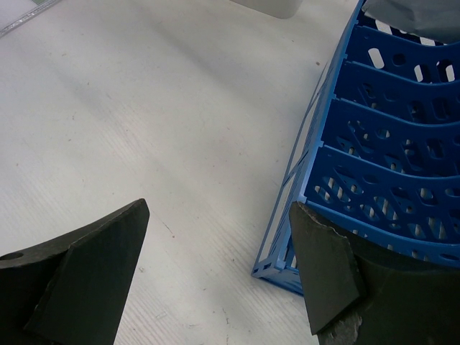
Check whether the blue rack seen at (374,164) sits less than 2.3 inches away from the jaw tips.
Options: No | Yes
No
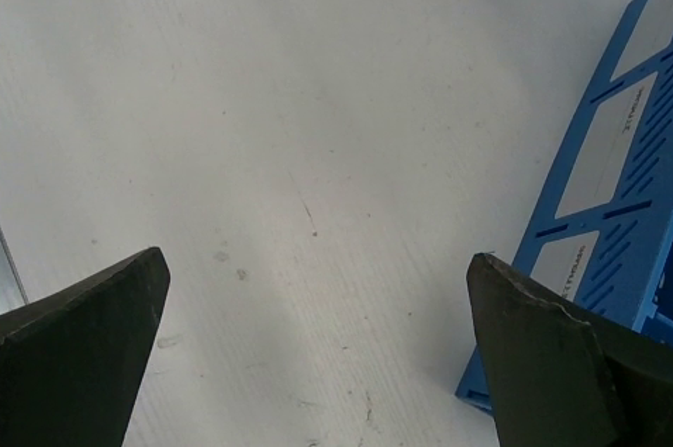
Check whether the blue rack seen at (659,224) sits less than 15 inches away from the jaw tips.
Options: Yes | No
Yes
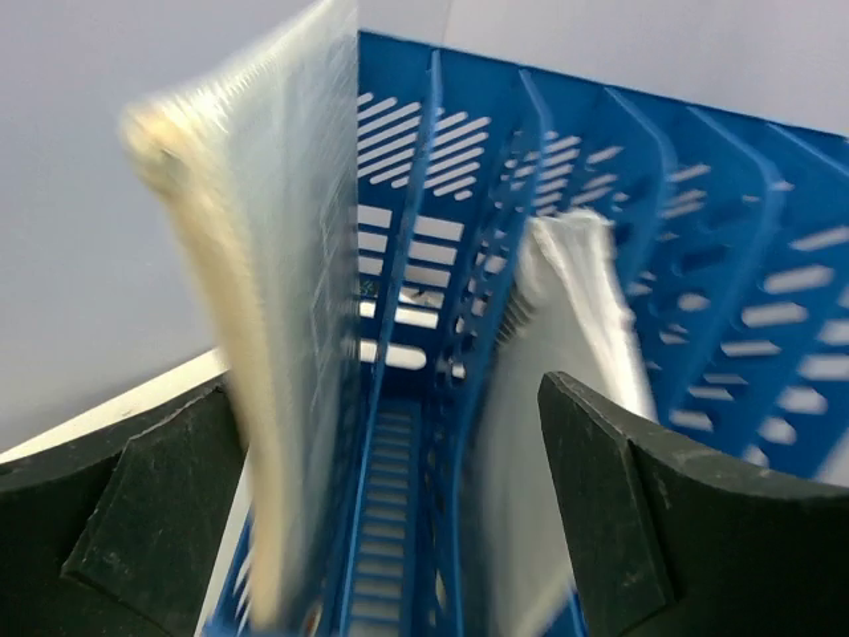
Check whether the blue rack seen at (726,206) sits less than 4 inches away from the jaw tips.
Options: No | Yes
No
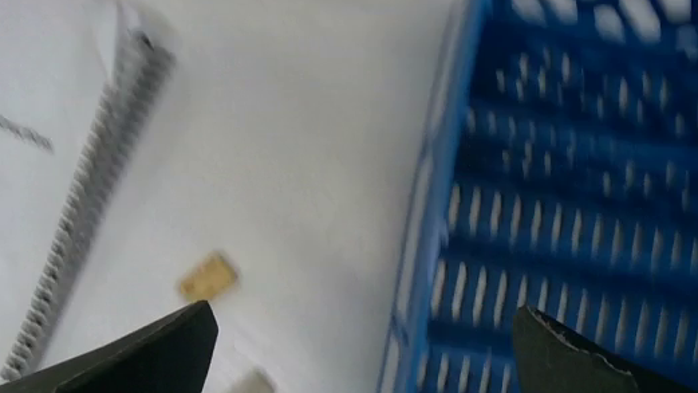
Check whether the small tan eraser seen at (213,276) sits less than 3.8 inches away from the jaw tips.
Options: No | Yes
No
